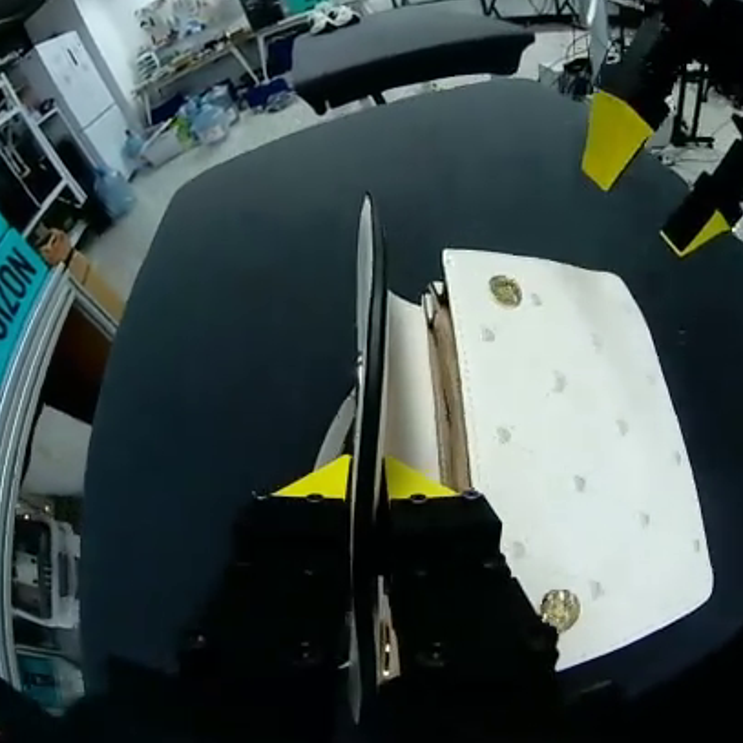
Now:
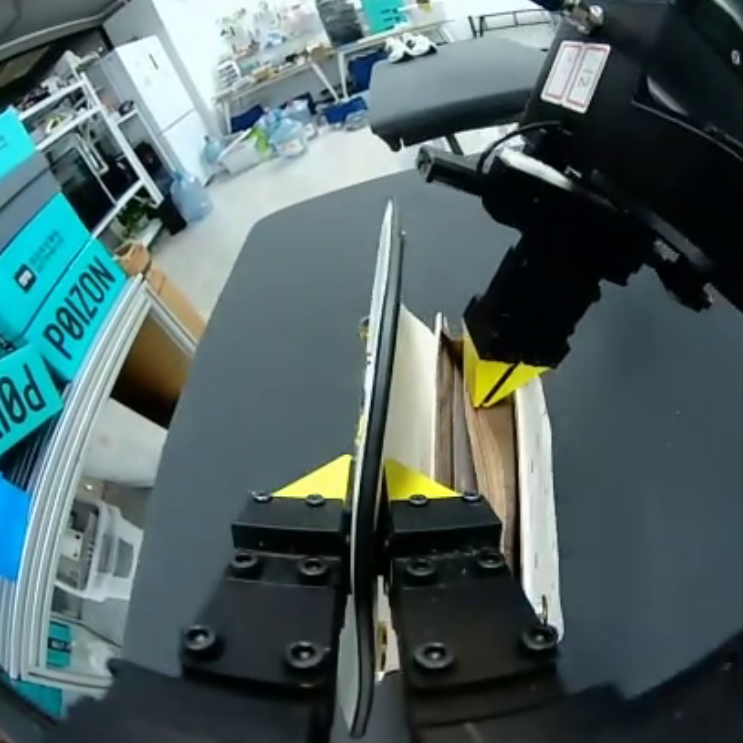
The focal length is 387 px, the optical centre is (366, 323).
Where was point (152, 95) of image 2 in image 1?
[72, 92]
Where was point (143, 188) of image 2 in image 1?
[66, 189]
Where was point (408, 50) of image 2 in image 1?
[330, 20]
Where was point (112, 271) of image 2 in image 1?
[32, 262]
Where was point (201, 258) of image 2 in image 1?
[127, 253]
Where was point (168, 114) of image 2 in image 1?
[89, 110]
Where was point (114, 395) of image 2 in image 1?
[47, 400]
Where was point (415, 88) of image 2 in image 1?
[342, 50]
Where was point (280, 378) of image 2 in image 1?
[212, 338]
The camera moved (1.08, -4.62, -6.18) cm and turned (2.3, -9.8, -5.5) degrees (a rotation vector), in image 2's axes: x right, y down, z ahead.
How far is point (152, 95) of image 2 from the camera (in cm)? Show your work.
Match in image 1: (72, 92)
Lens distortion: too large to triangulate
Depth by eye ≈ 281.4 cm
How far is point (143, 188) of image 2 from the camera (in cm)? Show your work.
Match in image 1: (66, 189)
Lens distortion: too large to triangulate
Depth by eye ≈ 291.9 cm
